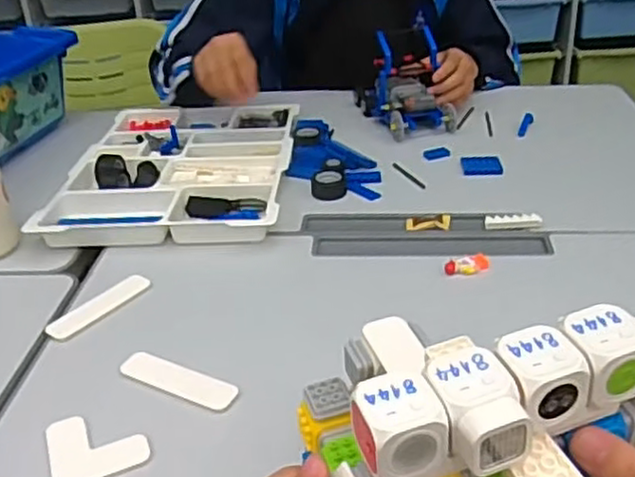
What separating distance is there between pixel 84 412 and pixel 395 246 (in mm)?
352

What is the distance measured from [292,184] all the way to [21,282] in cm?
32.7

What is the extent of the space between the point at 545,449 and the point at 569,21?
92.31 inches

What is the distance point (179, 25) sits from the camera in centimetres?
115.7

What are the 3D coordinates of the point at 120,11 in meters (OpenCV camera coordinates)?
(-0.640, -0.734, 2.295)

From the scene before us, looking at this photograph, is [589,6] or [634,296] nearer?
[634,296]

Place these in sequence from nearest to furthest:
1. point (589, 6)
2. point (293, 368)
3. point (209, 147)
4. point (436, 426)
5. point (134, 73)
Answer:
point (436, 426)
point (293, 368)
point (209, 147)
point (134, 73)
point (589, 6)

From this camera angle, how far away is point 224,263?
72.1 centimetres

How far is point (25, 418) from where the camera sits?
547mm

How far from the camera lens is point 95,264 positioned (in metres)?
0.737

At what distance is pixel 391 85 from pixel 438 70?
8.5 cm

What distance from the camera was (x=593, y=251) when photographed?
0.703 metres

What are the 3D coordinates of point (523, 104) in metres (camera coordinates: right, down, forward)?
(0.312, -0.202, 1.071)

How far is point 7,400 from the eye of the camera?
22.46 inches

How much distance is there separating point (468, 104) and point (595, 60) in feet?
5.218

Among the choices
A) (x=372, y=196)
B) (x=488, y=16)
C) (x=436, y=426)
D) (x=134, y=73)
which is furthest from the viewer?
(x=134, y=73)

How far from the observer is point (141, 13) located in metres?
2.293

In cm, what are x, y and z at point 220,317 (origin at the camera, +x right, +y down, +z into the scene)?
(-8.8, 7.2, 64.5)

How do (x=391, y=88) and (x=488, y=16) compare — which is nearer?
(x=391, y=88)

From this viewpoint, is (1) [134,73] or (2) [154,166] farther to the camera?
(1) [134,73]

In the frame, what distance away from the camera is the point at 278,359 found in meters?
0.591

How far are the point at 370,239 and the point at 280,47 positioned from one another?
64.0 cm

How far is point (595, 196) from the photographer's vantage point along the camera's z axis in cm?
80.5
